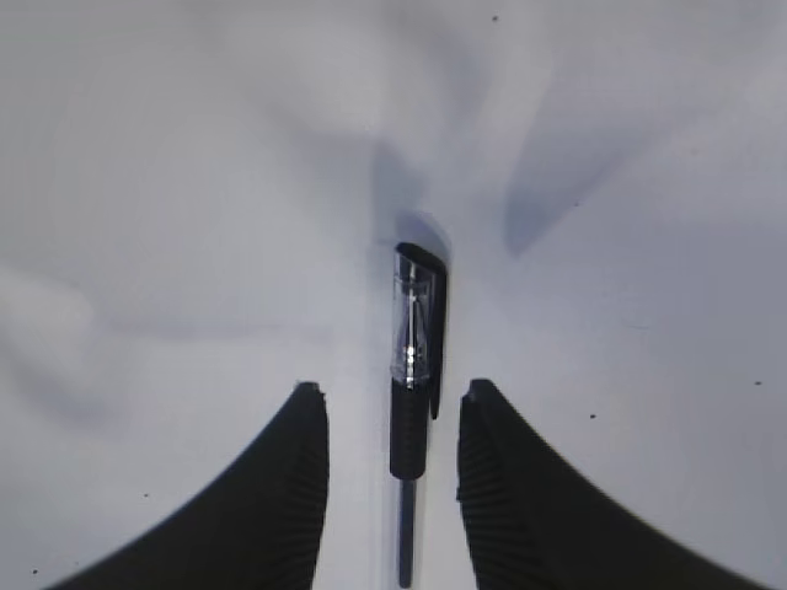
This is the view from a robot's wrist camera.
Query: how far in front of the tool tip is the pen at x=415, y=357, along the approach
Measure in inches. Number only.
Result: 1.2
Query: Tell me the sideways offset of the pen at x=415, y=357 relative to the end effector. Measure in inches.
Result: right: 0.3
